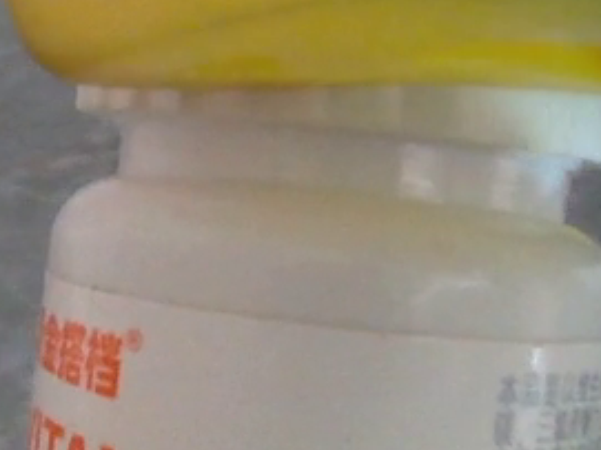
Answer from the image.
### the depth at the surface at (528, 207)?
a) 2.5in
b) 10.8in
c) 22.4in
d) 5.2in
a) 2.5in

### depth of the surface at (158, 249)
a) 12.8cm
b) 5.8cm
b) 5.8cm

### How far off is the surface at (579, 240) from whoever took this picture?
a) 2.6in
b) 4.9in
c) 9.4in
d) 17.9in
a) 2.6in

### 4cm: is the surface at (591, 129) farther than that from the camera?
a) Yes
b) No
a) Yes

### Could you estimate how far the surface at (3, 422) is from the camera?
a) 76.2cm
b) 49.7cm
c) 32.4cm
c) 32.4cm

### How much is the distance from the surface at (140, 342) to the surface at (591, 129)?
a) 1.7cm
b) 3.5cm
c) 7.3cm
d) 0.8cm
b) 3.5cm

